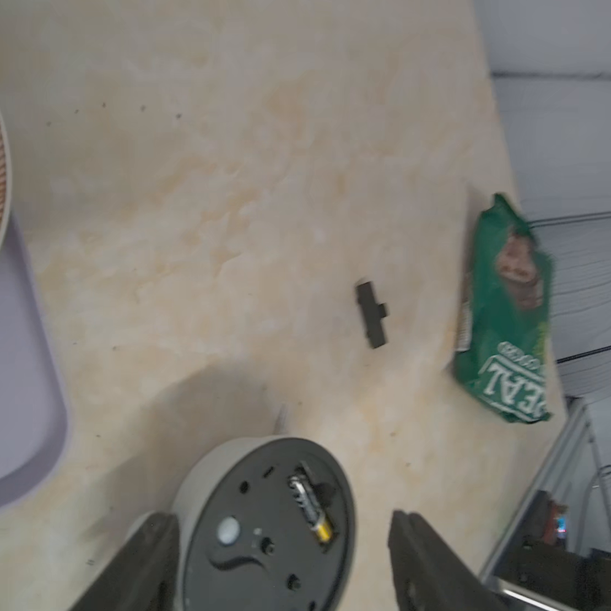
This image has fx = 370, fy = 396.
### In 3D, how far are the fingertips from the small black gold-ended battery? I need it in millimetres. Format: JSON
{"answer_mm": 131}

